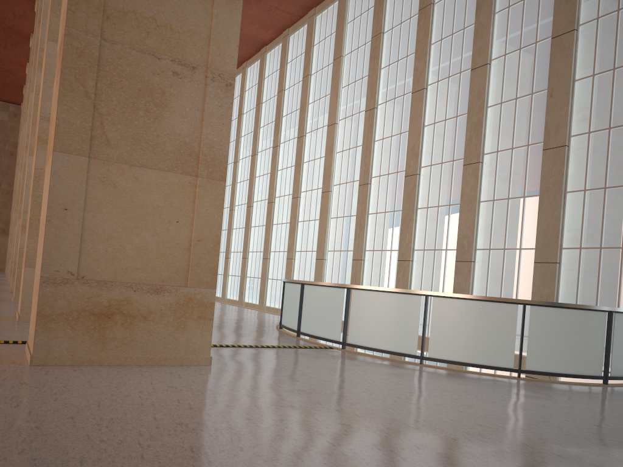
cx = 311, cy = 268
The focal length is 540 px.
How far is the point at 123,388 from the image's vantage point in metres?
7.67

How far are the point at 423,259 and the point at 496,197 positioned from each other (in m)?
3.99

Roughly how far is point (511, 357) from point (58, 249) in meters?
9.50

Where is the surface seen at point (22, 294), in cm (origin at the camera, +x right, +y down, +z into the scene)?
(-777, 68, 1447)

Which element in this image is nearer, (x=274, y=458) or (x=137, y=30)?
(x=274, y=458)

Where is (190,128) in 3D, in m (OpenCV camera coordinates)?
(-2.24, -2.60, 9.99)

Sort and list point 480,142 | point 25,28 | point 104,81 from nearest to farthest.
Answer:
point 104,81 → point 480,142 → point 25,28

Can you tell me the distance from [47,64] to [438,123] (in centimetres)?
1376

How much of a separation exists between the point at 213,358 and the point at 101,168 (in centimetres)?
433

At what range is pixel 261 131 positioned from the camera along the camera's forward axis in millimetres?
35953

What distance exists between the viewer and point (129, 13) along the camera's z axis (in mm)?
9407

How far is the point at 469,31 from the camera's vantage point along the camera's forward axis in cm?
2007

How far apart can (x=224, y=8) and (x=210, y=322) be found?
5.97 m

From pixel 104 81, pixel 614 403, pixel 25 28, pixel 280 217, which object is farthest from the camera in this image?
pixel 25 28

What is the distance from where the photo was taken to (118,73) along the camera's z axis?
9337 mm

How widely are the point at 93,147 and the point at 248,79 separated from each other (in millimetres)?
31922

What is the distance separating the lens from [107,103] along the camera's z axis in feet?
30.4

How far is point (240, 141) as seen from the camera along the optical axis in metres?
39.0

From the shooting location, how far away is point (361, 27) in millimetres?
26486

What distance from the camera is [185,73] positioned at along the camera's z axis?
9923mm

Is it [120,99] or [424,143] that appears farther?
[424,143]

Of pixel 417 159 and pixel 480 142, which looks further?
pixel 417 159

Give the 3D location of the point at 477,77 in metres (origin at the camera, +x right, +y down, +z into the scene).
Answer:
(5.95, -6.87, 19.33)
